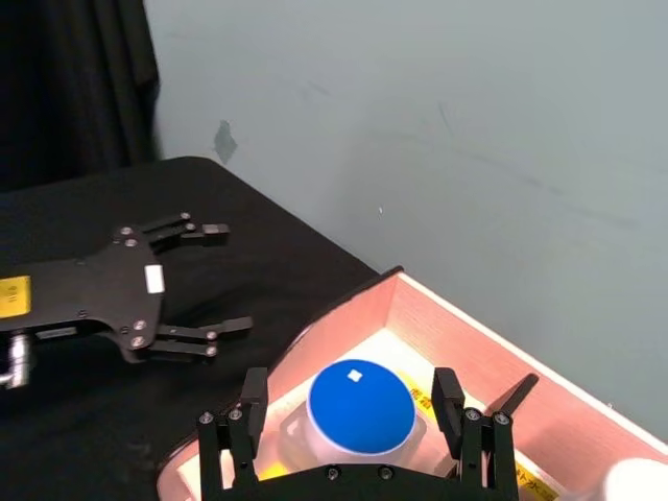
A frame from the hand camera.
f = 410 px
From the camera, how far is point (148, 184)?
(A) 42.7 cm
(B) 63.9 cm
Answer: (B)
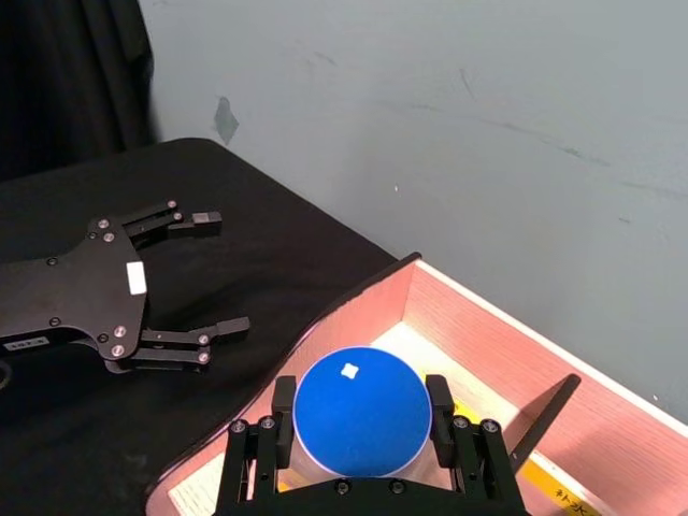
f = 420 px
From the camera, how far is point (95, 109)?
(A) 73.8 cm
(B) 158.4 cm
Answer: (A)
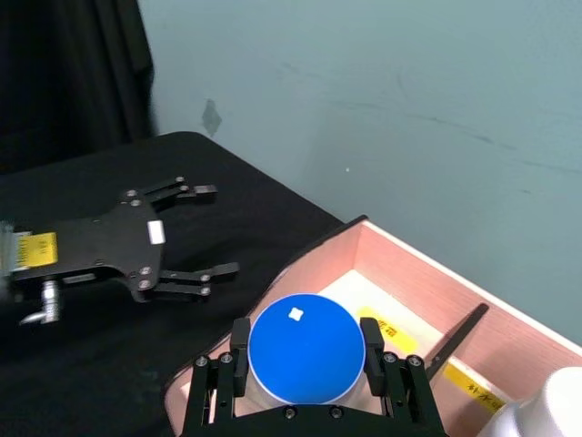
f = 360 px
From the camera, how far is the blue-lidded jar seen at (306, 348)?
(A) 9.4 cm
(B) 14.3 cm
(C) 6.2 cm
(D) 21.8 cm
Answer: (B)
